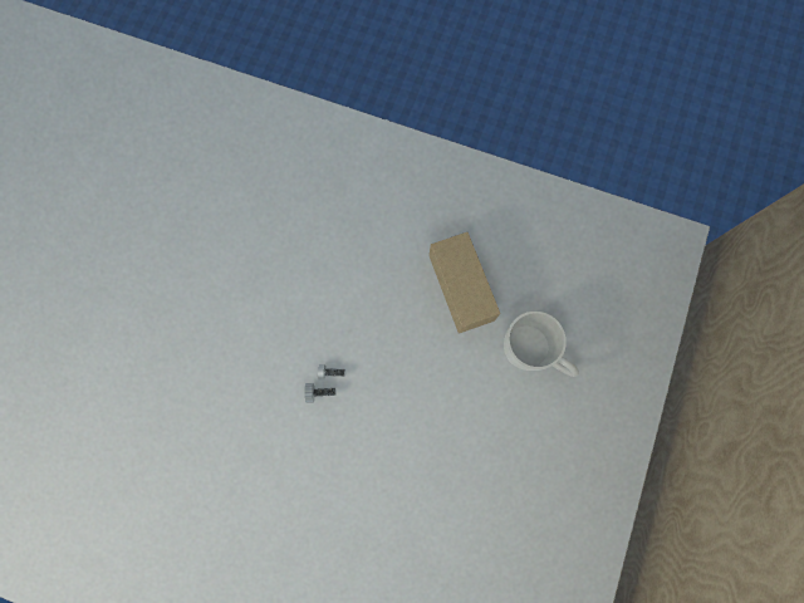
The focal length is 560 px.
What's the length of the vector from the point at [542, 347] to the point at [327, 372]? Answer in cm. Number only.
32.0
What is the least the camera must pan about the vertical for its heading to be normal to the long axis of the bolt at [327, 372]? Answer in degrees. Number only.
2
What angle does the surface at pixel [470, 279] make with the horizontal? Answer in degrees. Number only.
0
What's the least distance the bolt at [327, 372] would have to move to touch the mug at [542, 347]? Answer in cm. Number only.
23.3
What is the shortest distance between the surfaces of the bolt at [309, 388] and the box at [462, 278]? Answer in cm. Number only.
19.8
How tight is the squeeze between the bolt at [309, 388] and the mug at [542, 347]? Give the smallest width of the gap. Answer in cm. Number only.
25.0
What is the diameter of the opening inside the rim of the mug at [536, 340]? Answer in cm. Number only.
7.5
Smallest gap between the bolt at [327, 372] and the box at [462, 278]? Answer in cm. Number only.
17.6
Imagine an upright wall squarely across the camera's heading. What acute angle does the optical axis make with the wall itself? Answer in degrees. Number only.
13
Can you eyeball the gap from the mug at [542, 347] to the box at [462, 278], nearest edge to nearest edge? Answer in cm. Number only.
2.0
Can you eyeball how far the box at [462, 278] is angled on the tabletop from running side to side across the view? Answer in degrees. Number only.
71
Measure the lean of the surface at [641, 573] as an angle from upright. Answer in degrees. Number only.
0
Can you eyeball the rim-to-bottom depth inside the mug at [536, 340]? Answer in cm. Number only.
6.2
